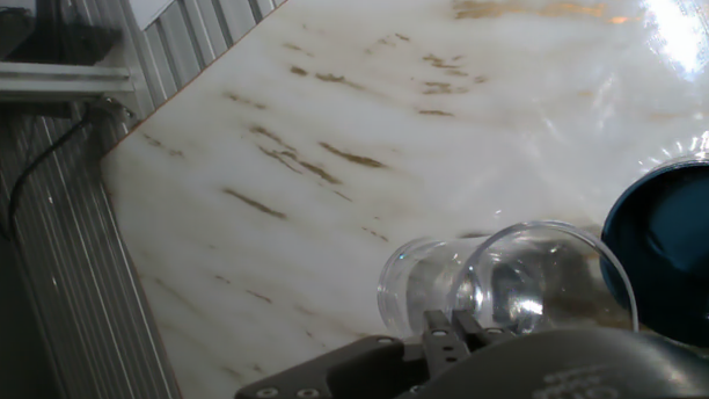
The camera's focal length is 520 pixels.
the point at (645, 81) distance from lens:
31.7 cm
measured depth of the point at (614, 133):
33.1 cm
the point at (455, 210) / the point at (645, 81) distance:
15.2 cm
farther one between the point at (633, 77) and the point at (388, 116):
the point at (388, 116)
